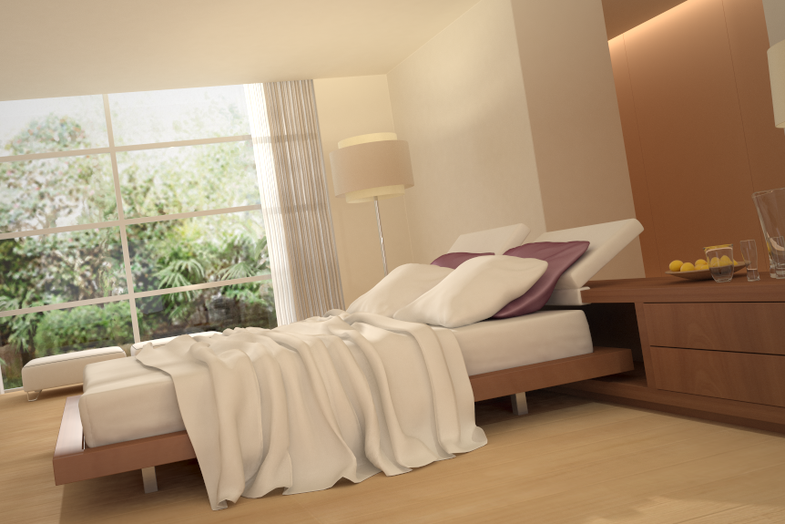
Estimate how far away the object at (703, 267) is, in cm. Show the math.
Edge pixels: (670, 265), (743, 264)
True span: about 31.3 cm
Span in the image = sqrt((743 - 670)^2 + (265 - 264)^2) = 73 px
Focal length: about 810 px
Depth = focal length * true span / span in the image = 810 * 31.3 / 73 = 347.3 cm
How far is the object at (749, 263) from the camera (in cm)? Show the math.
Edge pixels: (747, 239), (752, 281)
True span: about 15.9 cm
Span in the image = sqrt((752 - 747)^2 + (281 - 239)^2) = 42 px
Depth = focal length * true span / span in the image = 810 * 15.9 / 42 = 306.6 cm
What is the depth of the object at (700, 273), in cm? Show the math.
Edge pixels: (666, 274), (744, 263)
True span: about 33.6 cm
Span in the image = sqrt((744 - 666)^2 + (274 - 263)^2) = 79 px
Depth = focal length * true span / span in the image = 810 * 33.6 / 79 = 344.5 cm
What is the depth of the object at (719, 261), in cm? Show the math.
Edge pixels: (719, 244), (719, 282)
True span: about 14.8 cm
Span in the image = 282 - 244 = 38 px
Depth = focal length * true span / span in the image = 810 * 14.8 / 38 = 315.5 cm
